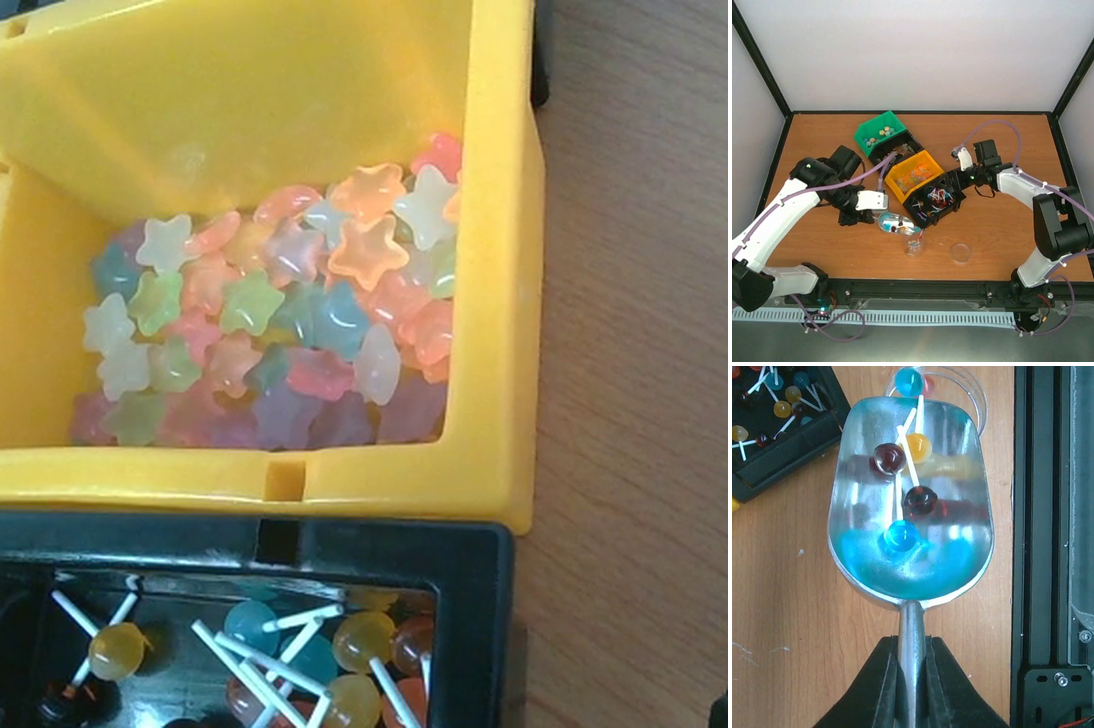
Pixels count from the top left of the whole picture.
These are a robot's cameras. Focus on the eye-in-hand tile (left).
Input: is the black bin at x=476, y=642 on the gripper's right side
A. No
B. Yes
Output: B
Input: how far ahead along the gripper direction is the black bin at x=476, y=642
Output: 0.007 m
